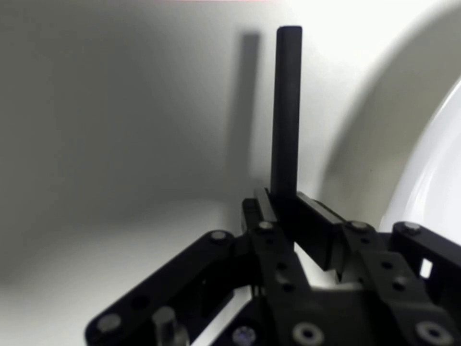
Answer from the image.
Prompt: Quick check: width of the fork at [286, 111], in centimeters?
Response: 1.1 cm

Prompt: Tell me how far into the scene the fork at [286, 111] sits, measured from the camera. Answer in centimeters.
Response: 14.4 cm

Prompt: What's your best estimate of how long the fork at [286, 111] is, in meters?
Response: 0.074 m

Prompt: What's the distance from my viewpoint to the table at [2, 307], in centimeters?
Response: 19.4 cm

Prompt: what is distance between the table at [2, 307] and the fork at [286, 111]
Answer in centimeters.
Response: 19.6 cm

